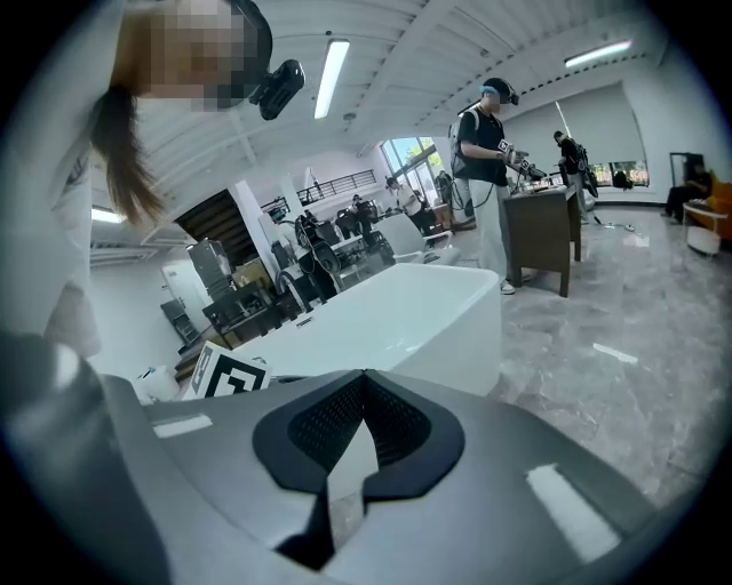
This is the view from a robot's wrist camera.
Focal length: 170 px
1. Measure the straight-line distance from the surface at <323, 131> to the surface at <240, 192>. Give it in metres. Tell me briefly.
1.86 m
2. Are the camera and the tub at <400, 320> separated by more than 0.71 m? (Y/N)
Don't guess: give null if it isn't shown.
Y
